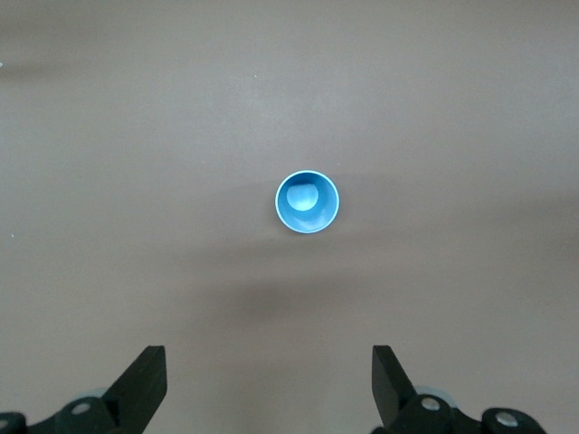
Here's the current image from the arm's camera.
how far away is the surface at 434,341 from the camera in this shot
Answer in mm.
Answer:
580
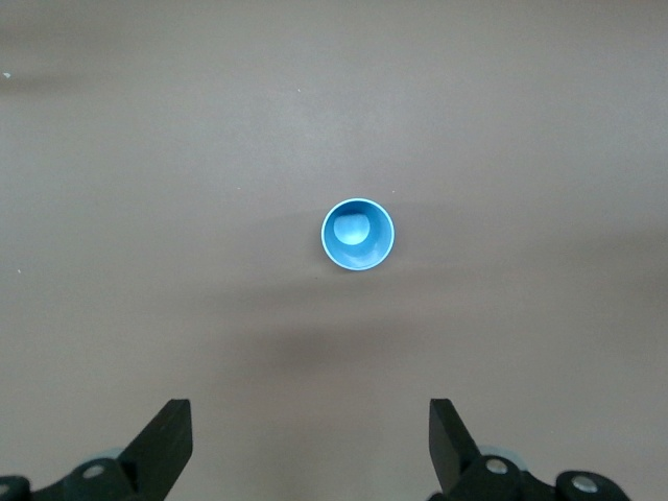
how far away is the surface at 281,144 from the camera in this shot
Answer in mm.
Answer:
513
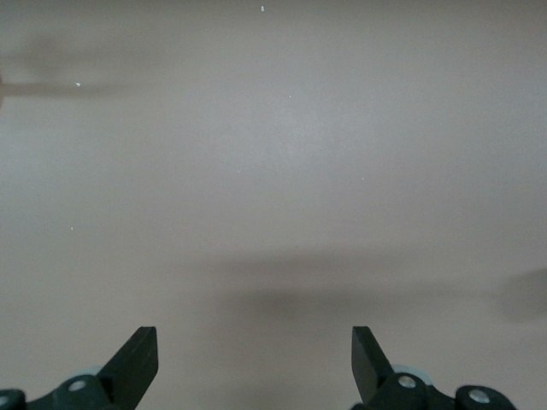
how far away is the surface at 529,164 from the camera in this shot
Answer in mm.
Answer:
508
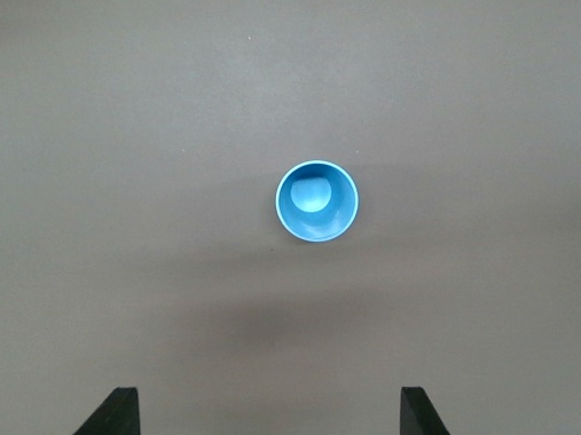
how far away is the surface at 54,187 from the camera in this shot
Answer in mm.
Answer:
515
